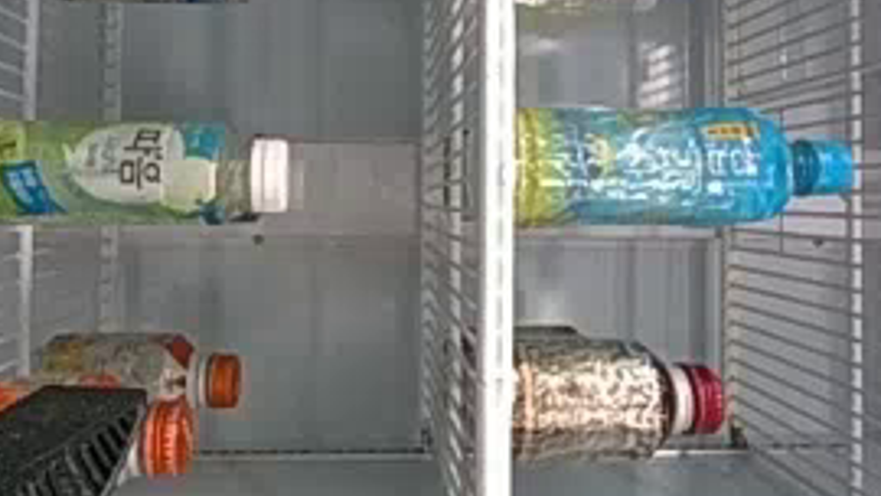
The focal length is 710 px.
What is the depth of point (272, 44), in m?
0.657
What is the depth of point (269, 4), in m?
0.656
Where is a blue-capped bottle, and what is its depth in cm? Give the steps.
Location: (696, 168)
Opposite edges: (685, 112), (685, 223)
Size in pixels = 223 - 112 = 111 px
True size ≈ 5.8 cm
Distance = focal length × true size / size in pixels = 710 × 5.8 / 111 = 37.1 cm
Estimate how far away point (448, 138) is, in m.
0.495
